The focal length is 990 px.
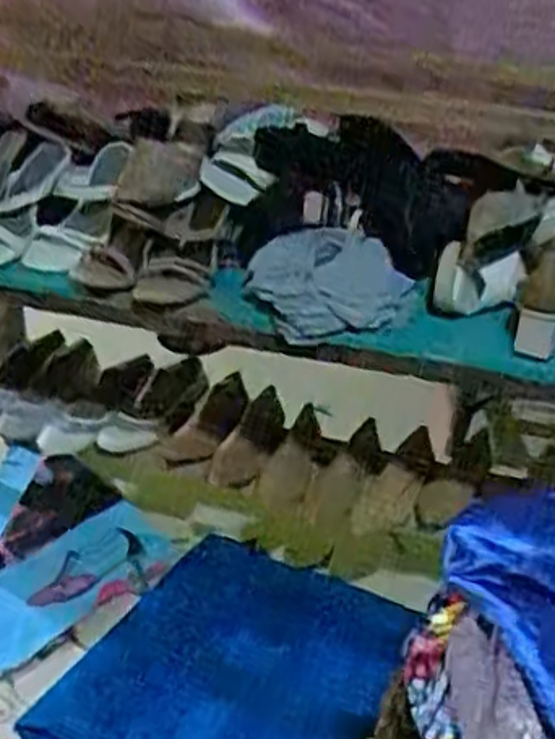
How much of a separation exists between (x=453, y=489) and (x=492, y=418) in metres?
0.426

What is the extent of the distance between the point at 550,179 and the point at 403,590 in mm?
734

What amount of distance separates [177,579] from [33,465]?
1.106ft

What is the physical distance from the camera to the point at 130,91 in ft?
4.697

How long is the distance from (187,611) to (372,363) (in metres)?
0.608

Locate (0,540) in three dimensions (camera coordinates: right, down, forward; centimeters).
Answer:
(-47.3, 29.3, 170.9)

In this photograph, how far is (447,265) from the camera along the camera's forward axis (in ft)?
3.882

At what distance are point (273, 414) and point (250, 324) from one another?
0.453 metres

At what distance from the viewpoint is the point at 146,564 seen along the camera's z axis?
1689mm

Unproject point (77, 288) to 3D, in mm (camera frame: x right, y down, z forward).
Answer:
(-262, -105, 1322)

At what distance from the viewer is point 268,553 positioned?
65.99 inches

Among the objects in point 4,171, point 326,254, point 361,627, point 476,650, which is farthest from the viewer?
point 361,627

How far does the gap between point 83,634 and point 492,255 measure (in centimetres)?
88.9

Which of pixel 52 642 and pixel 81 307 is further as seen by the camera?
pixel 52 642

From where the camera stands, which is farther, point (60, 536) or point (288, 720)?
point (60, 536)

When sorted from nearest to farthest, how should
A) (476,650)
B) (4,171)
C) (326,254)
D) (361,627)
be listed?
(476,650) → (326,254) → (4,171) → (361,627)

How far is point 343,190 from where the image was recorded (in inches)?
53.11

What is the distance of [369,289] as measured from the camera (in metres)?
1.192

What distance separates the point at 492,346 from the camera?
3.911 ft

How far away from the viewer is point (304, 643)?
1541 mm

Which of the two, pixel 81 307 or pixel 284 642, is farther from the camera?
pixel 284 642

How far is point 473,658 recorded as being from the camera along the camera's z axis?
0.798m

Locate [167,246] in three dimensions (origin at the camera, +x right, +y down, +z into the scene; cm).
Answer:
(-14.1, -15.9, 130.6)
